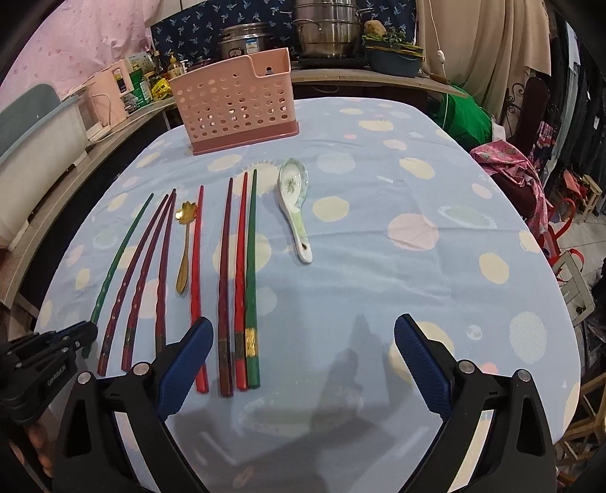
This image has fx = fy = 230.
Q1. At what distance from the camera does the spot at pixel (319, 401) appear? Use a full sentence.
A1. Along the camera's viewing axis, the spot at pixel (319, 401) is 12 centimeters out.

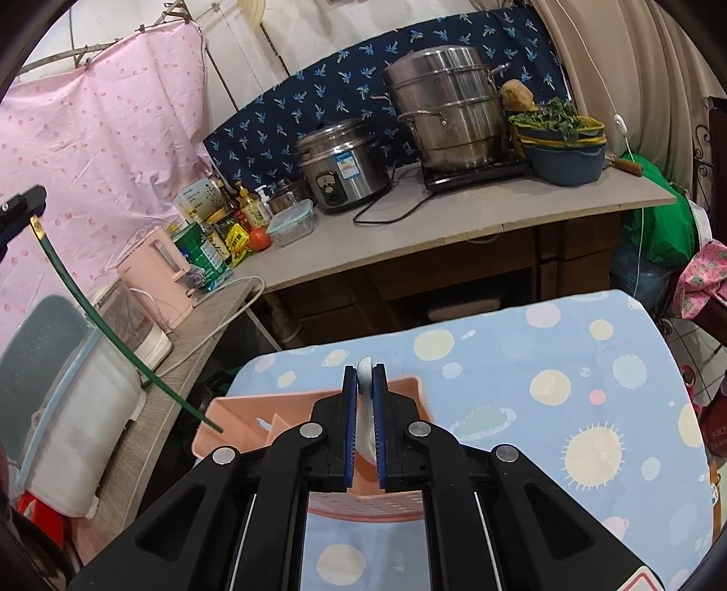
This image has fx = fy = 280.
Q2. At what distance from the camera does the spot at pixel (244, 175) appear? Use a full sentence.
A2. Along the camera's viewing axis, the spot at pixel (244, 175) is 108 centimeters out.

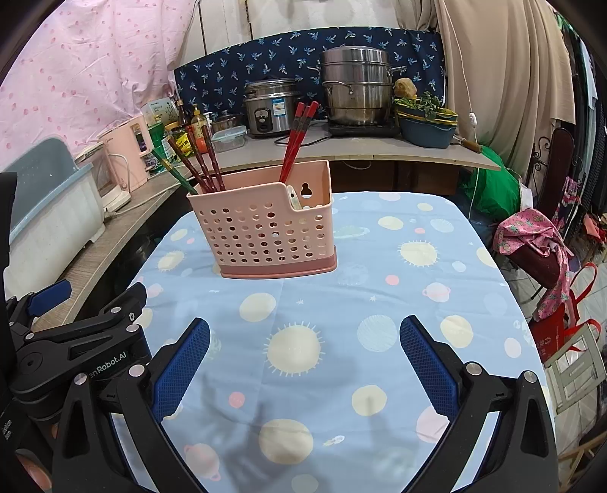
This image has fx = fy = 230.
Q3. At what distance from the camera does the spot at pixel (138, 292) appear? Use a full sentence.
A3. Along the camera's viewing axis, the spot at pixel (138, 292) is 14 centimeters out.

